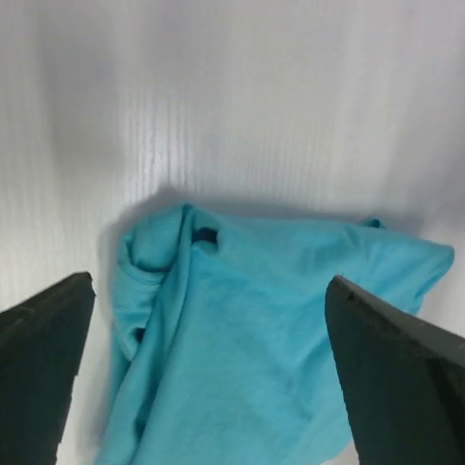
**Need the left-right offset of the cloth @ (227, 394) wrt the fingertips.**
14 millimeters to the right

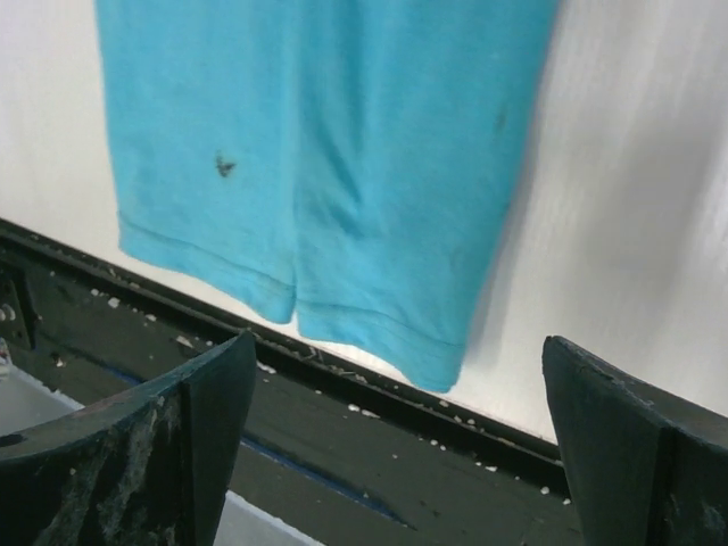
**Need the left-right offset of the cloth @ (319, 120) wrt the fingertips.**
33 millimeters to the left

